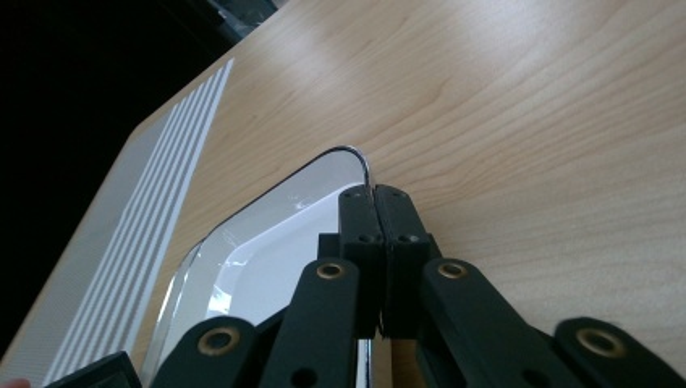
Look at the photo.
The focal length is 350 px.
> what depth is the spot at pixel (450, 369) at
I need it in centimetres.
6.7 cm
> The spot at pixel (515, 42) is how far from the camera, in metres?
0.186 m
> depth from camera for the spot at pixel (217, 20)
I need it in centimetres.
123.5 cm
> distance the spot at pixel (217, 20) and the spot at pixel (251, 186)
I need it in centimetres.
119.1 cm
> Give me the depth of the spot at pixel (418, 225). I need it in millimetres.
83 mm
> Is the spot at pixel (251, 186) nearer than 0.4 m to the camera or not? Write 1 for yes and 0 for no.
1
